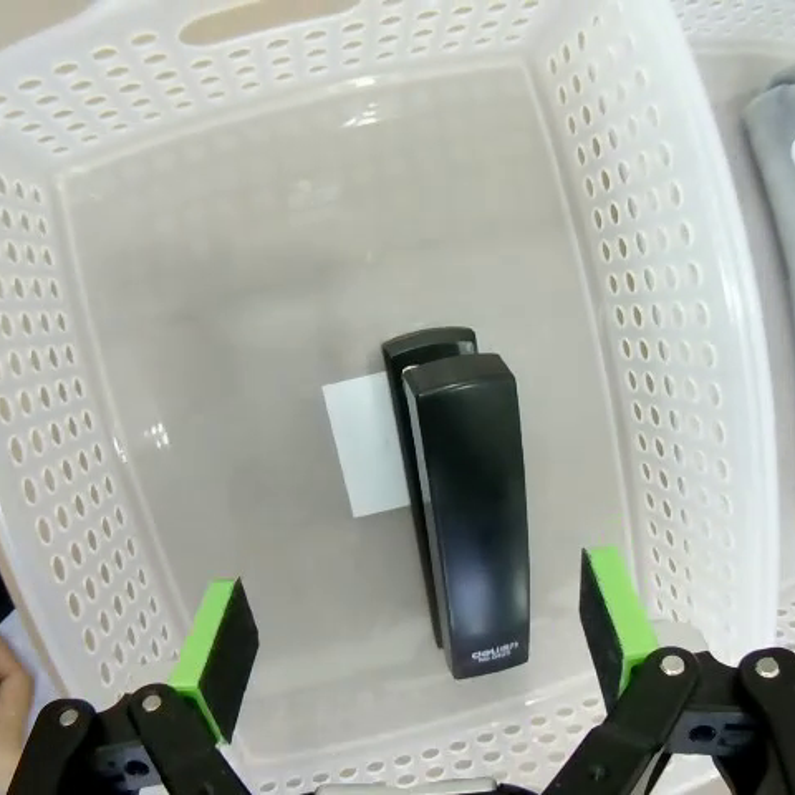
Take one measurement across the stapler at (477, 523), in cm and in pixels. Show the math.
True span ~ 12.1 cm
Edges: (442, 328), (504, 669)
Apparent span = sqrt((504 - 442)**2 + (669 - 328)**2) = 347 px
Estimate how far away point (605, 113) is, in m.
0.17
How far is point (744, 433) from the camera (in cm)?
15.0
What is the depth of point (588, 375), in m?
0.22
